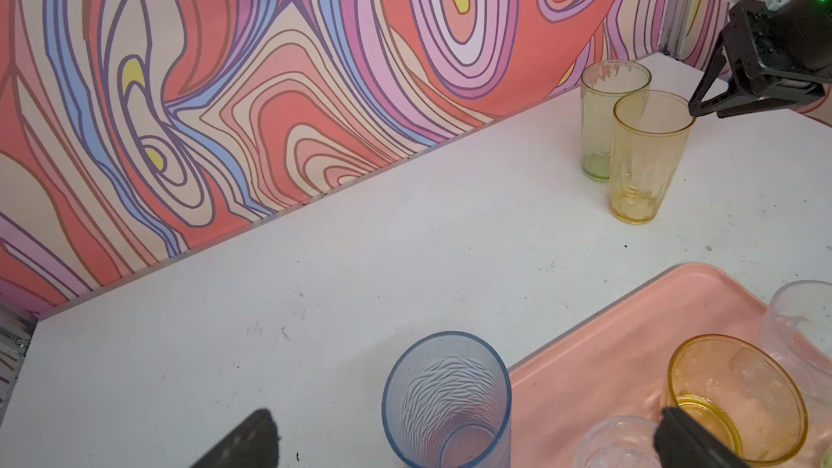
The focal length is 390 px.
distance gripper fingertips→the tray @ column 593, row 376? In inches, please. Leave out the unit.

12.8

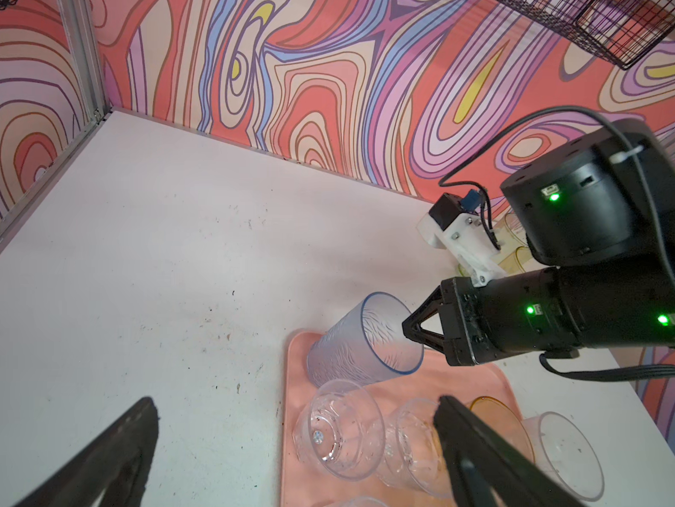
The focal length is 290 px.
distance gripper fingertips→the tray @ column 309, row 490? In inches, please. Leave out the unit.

11.8

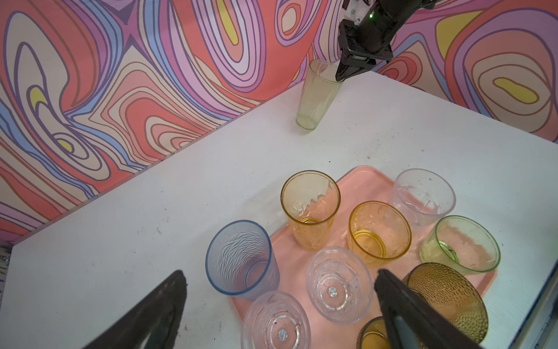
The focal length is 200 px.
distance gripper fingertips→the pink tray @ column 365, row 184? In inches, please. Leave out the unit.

15.0

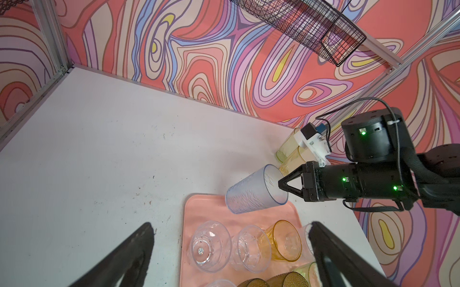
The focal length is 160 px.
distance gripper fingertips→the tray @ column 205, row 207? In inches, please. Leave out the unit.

14.7

